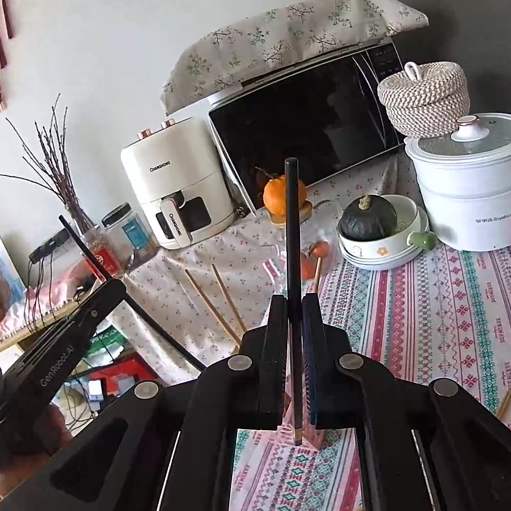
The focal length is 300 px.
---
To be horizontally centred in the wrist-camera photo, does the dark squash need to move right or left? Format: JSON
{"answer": "left"}
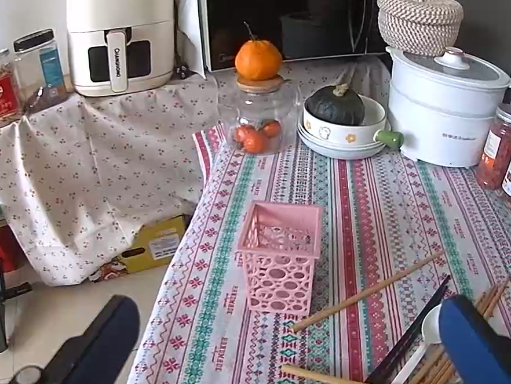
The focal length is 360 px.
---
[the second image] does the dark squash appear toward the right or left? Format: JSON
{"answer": "right"}
